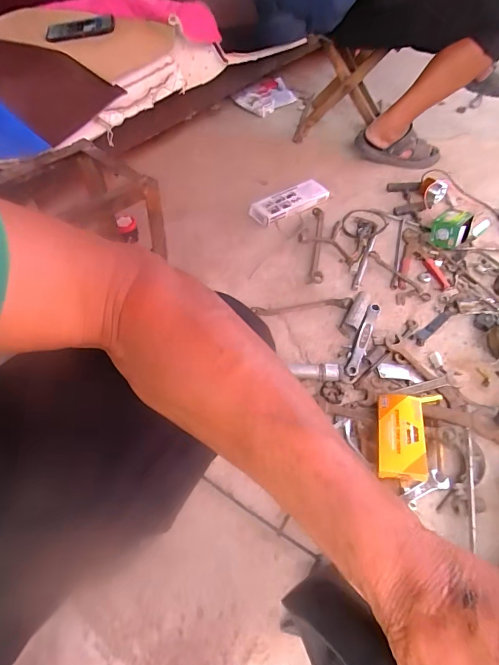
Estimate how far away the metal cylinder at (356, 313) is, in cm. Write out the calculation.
Edge pixels: (366, 292), (348, 328)
Physical span parallel to the image plane ≈ 8.4 cm
Apparent span = √((366 - 348)² + (328 - 292)²) = 40 px
Focal length ≈ 400 px
Distance = focal length × physical span / apparent span = 400 × 8.4 / 40 = 84.0 cm
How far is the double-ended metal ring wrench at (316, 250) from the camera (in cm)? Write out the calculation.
Edge pixels: (317, 207), (315, 283)
Physical span parallel to the image plane ≈ 18.8 cm
Apparent span = √((317 - 315)² + (283 - 207)²) = 76 px
Distance = focal length × physical span / apparent span = 400 × 18.8 / 76 = 98.9 cm
